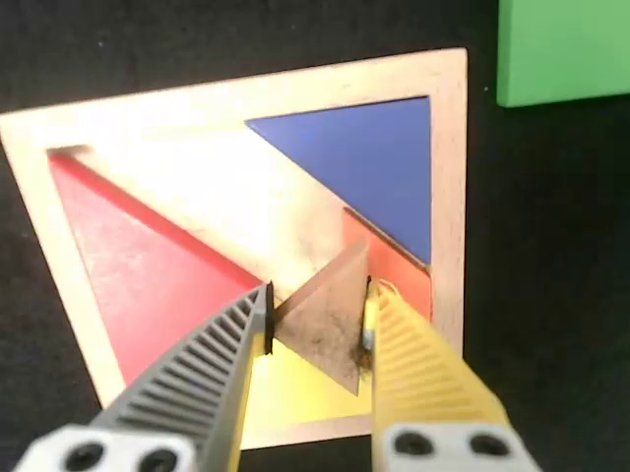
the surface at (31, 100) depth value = 12 cm
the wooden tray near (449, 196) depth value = 13 cm
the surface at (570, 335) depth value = 15 cm
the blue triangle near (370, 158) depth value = 12 cm
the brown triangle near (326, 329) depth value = 12 cm
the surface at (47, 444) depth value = 7 cm
